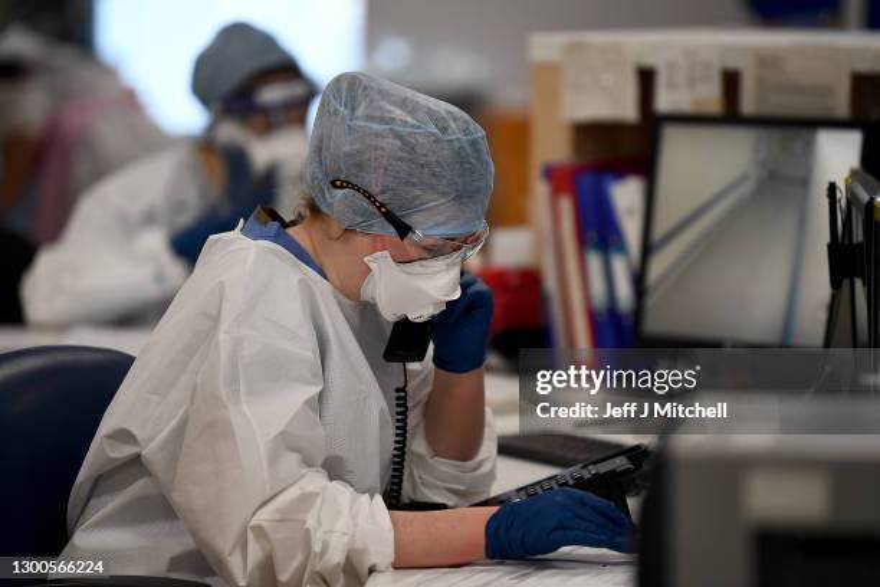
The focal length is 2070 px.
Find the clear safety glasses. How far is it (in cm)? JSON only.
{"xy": [416, 236], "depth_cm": 249.0}
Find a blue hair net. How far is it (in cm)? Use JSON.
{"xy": [397, 158], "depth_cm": 246.3}
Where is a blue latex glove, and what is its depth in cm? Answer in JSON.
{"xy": [557, 525], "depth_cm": 235.4}
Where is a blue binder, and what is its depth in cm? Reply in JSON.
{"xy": [596, 256], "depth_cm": 349.5}
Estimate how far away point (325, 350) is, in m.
2.47
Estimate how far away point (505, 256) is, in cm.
376.8
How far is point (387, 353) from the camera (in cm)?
259.7
